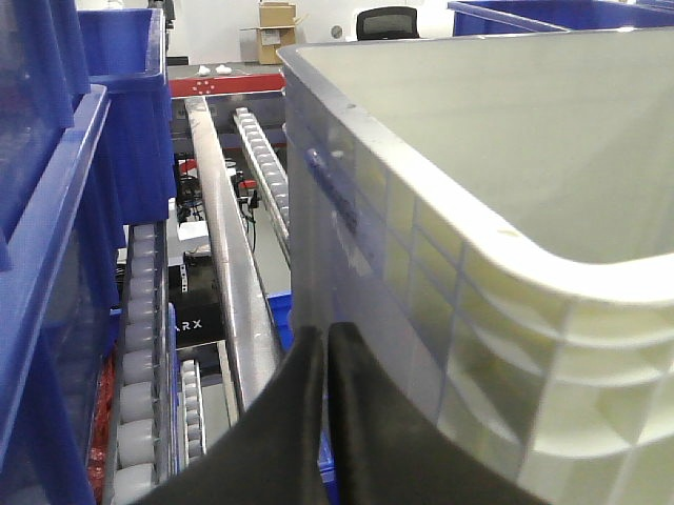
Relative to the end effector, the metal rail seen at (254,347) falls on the left.
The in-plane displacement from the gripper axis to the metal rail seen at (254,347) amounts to 1.9 inches left and 5.5 inches down.
